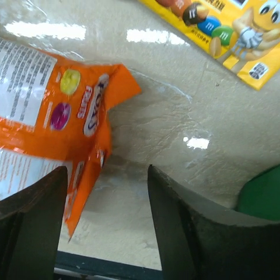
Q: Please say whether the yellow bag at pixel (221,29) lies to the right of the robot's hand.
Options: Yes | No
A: Yes
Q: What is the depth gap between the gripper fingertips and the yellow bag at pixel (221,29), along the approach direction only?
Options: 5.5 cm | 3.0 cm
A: 5.5 cm
